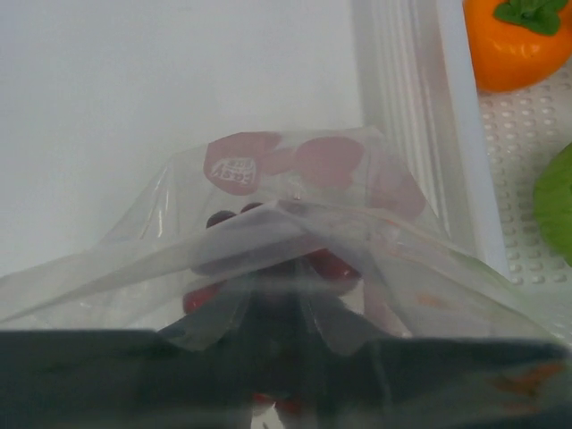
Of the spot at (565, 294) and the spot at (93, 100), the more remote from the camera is the spot at (93, 100).
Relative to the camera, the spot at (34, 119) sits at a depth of 0.315m.
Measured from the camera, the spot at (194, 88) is 0.309m away.
